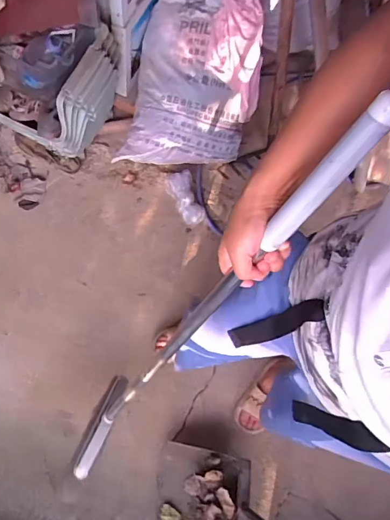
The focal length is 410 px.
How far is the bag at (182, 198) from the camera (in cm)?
142.6
